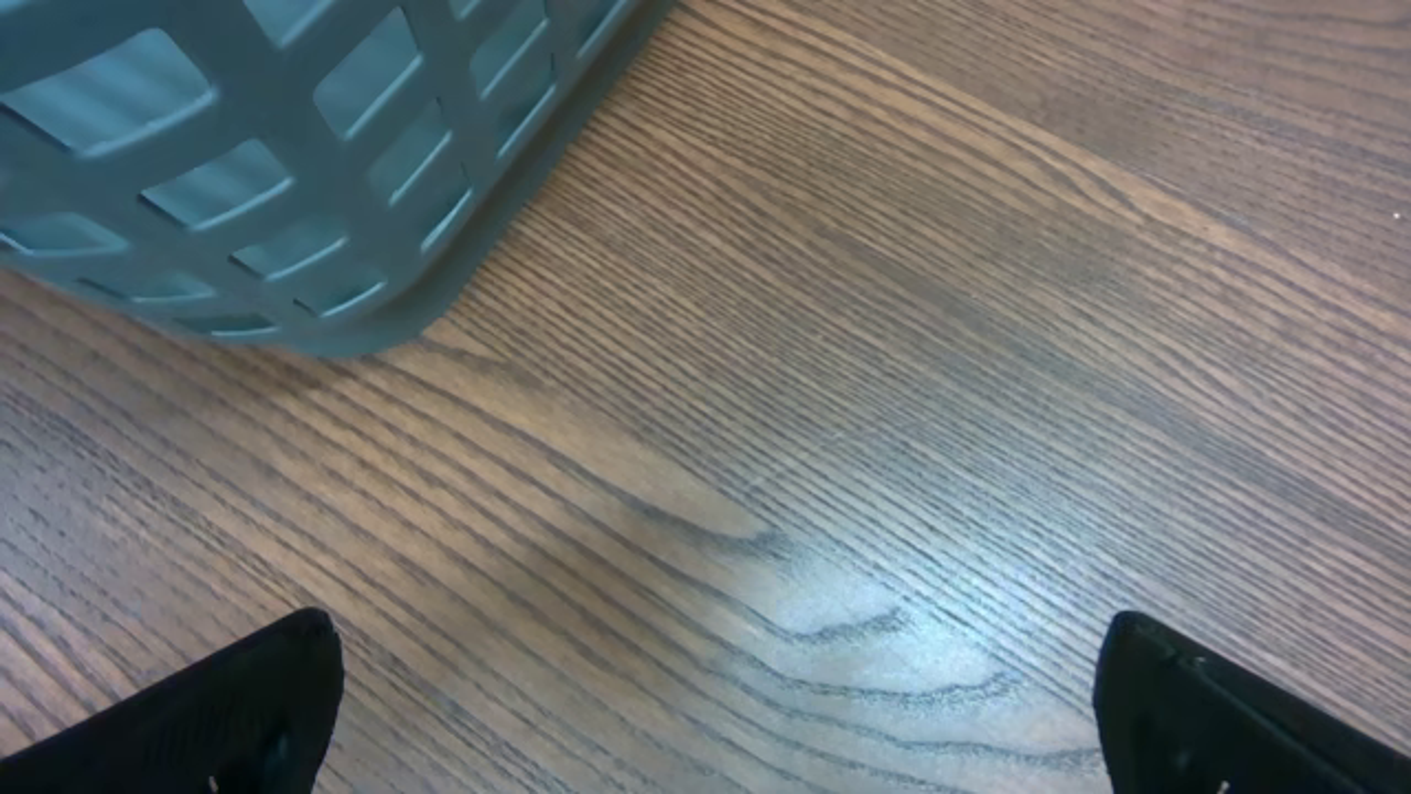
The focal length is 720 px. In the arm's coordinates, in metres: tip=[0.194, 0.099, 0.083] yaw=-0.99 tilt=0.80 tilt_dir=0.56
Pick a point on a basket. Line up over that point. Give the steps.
Basket: at (243, 245)
Where the gripper would land: (697, 652)
Offset right in the image: about -0.081 m
Offset up in the image: about 0.068 m
Image right, in the arm's axes = (cos(yaw), sin(yaw)) = (cos(-0.99), sin(-0.99)) = (0.549, -0.836)
Image up, in the arm's axes = (-sin(yaw), cos(yaw)) = (0.836, 0.549)
Move = offset right * image right + offset up * image up = -0.081 * (0.549, -0.836) + 0.068 * (0.836, 0.549) = (0.012, 0.105) m
New position = tip + move = (0.194, 0.099) + (0.012, 0.105) = (0.206, 0.204) m
Length of the move = sqrt(0.012^2 + 0.105^2) = 0.106 m
Lined up already (within 0.02 m)? 0.106 >= 0.02, so no
